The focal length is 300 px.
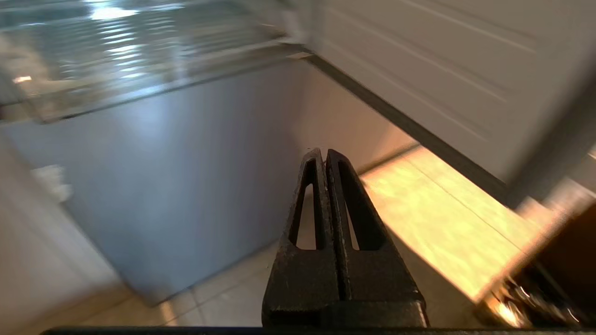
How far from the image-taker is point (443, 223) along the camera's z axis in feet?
4.051

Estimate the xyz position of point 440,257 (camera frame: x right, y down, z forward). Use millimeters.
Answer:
(537, 337, 1135)

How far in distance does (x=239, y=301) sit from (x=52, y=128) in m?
0.759

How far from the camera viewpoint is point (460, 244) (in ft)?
3.823

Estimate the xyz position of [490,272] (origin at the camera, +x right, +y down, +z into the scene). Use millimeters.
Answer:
(701, 381, 1091)

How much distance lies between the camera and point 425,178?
139.7cm

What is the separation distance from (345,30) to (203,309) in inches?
37.43

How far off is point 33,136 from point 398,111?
2.035 feet

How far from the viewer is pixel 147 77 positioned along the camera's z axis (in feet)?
1.863

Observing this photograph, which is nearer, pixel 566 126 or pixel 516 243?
pixel 566 126

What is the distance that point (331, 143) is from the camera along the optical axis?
3.356 ft

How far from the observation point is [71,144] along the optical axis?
0.552 metres

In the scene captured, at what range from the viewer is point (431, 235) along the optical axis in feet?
3.938

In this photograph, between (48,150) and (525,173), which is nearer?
(525,173)

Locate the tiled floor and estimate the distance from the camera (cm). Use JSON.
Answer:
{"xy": [419, 205], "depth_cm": 129.5}

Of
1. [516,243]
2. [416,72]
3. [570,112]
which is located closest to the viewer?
[570,112]

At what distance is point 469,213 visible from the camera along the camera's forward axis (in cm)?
126.2

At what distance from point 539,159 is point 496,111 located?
0.073 meters
